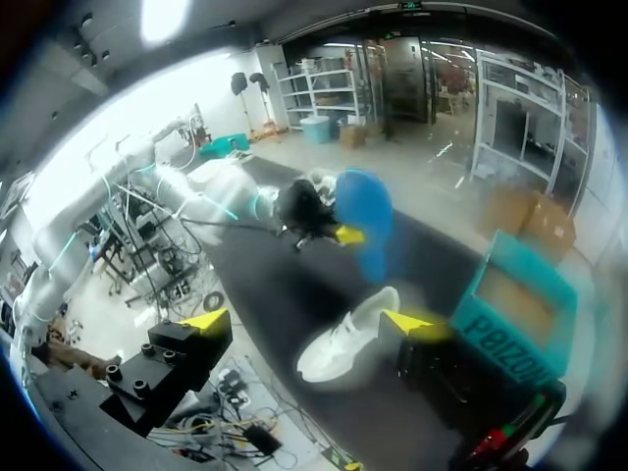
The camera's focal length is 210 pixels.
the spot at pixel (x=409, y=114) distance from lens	4.1 metres
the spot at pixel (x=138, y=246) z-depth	1.6 metres
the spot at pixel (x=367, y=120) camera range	3.1 metres
